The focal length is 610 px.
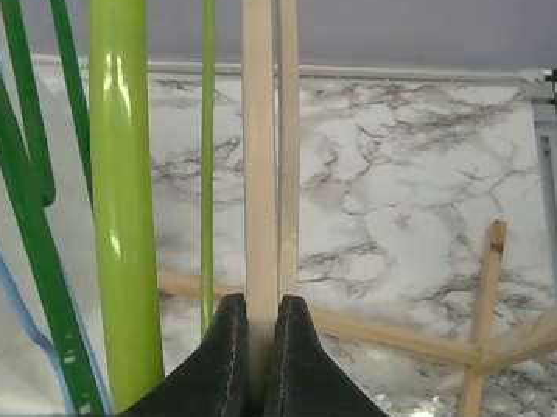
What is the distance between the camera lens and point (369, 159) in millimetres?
632

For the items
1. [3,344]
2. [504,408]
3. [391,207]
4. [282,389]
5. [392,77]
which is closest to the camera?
[282,389]

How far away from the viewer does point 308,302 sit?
0.574 metres

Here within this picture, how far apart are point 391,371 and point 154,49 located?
16.75 inches

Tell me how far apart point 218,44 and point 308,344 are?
1.967 ft

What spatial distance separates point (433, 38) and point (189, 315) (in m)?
0.378

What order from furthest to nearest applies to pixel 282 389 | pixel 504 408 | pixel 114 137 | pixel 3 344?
pixel 504 408, pixel 3 344, pixel 114 137, pixel 282 389

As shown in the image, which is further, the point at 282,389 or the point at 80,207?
the point at 80,207

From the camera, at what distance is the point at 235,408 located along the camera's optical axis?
0.268 ft

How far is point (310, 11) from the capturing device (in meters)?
0.621

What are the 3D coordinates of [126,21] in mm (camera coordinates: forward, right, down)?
(120, -29, -36)

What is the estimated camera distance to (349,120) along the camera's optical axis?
65.0 centimetres

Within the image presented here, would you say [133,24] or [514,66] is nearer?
[133,24]

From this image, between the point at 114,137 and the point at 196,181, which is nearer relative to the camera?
the point at 114,137

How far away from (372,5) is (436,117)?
13.5 cm

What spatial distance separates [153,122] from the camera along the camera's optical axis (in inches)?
25.83

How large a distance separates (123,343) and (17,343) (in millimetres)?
438

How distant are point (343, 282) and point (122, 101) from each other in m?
0.481

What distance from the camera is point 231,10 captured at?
0.621 m

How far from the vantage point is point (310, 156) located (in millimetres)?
635

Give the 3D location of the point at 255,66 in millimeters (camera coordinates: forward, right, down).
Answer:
(129, -5, -30)

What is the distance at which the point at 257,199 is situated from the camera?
0.128 m

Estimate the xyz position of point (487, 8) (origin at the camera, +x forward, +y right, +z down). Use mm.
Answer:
(597, 205, -196)
